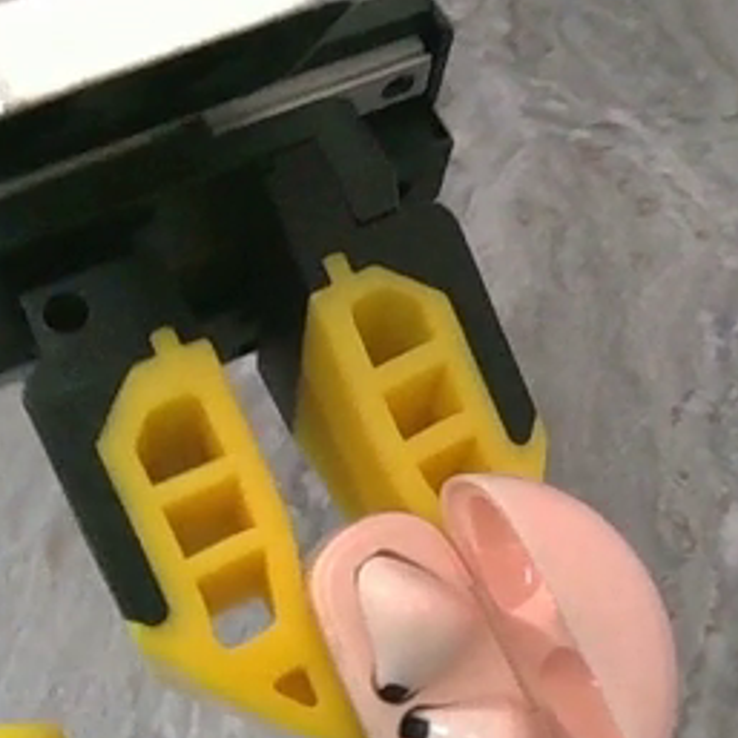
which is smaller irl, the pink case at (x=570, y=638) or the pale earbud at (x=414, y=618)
The pale earbud.
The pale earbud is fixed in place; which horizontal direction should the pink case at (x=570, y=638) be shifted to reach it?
Left.
